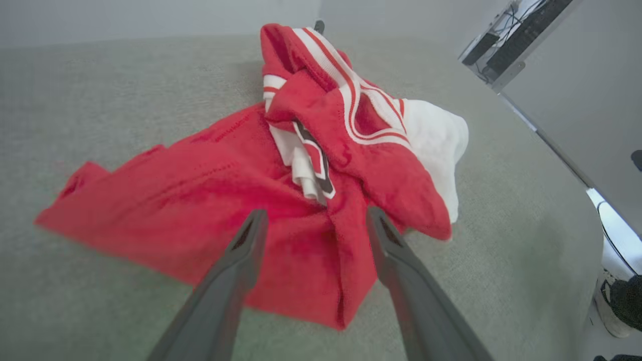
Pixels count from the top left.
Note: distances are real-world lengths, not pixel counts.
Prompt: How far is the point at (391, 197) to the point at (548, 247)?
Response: My estimate is 25.1 centimeters.

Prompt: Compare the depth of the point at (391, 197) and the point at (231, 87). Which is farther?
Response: The point at (231, 87) is the farther one.

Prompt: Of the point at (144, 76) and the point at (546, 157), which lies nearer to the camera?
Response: The point at (144, 76) is closer.

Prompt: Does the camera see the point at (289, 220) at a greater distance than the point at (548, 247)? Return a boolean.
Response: False

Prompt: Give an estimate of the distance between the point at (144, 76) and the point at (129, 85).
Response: It comes to 1.8 centimeters.

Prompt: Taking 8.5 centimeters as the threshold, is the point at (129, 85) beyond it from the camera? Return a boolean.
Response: True

